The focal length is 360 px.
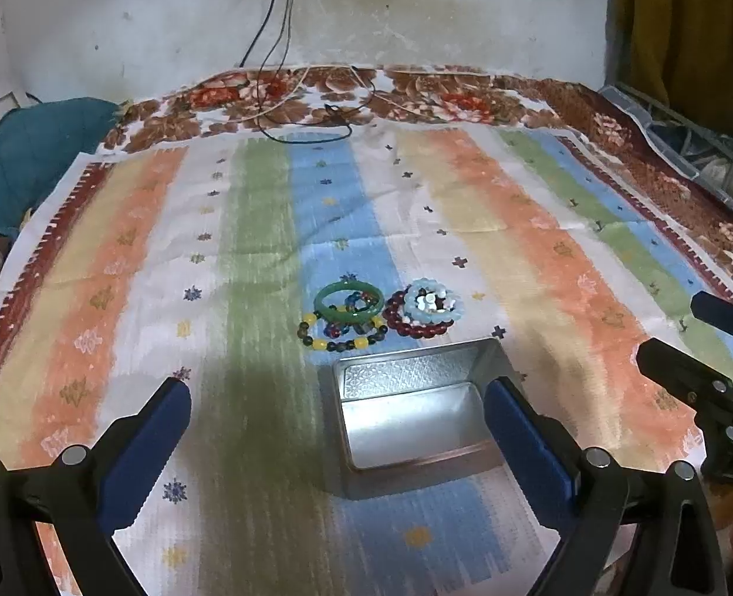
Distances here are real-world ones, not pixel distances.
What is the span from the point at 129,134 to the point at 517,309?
0.922m

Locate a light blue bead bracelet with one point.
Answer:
(434,303)

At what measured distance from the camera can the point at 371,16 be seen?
2.629ft

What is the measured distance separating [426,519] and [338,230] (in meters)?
0.370

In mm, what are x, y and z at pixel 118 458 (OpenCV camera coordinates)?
(-57, 39, 63)

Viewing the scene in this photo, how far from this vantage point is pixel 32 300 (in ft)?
1.150

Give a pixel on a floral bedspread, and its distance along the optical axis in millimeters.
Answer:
(449, 94), 873 millimeters

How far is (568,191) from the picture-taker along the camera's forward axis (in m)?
0.632

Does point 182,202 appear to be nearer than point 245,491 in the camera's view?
No

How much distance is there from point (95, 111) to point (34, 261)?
0.527 meters

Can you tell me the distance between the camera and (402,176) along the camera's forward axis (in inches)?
23.48

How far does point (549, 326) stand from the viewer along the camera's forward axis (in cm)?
38.6

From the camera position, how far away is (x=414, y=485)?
24.7 cm

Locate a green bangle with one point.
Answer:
(350, 299)

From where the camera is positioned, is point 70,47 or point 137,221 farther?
point 70,47

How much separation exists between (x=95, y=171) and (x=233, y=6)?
1.912ft

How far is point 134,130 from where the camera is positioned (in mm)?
704

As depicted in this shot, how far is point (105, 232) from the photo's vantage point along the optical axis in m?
0.462

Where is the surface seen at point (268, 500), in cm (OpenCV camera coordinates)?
(-7.2, 15.8, 24.0)

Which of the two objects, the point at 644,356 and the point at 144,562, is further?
the point at 144,562
